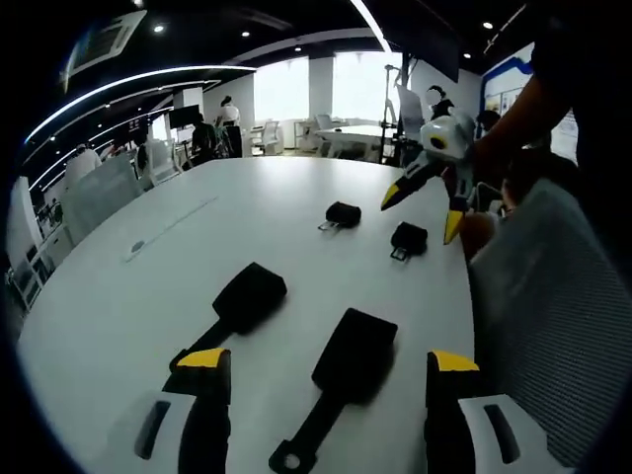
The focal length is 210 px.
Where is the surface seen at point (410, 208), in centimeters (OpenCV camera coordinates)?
(17.8, -9.2, 40.7)

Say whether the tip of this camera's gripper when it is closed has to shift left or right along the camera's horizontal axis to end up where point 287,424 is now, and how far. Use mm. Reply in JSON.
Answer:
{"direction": "left", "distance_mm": 33}

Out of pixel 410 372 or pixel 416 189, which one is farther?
pixel 416 189

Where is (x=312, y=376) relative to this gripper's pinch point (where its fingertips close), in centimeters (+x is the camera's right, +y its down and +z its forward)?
(-1.4, 3.9, 2.8)

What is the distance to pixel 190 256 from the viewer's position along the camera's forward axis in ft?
0.97

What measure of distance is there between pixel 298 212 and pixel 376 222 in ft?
0.49

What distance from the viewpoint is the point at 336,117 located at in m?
3.61

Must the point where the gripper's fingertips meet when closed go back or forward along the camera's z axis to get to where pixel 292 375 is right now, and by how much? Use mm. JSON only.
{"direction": "forward", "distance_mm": 43}

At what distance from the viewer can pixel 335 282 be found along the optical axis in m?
0.25

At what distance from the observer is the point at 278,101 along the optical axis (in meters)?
3.83

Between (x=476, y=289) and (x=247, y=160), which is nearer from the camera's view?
(x=476, y=289)

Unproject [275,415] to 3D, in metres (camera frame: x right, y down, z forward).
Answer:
(-0.041, 0.132, 0.128)

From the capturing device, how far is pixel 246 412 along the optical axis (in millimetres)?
128

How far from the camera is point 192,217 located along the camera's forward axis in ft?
1.35

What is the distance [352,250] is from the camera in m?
0.30

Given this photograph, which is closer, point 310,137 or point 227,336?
point 227,336

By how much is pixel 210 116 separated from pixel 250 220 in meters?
6.57

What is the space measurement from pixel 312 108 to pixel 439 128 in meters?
4.58

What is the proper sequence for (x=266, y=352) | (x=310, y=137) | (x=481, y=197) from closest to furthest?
(x=266, y=352)
(x=481, y=197)
(x=310, y=137)

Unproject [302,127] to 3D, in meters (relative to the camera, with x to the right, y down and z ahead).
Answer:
(-0.504, -2.752, 4.013)

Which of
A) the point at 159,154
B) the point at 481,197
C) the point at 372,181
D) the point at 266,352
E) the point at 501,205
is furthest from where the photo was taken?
the point at 159,154

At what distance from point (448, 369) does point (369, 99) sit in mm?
4455

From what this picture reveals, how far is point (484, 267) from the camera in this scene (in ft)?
0.80

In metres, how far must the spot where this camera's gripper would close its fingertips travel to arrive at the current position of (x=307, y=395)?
0.07

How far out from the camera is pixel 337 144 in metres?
2.05

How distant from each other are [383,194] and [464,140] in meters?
0.26

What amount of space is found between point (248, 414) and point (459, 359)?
161 millimetres
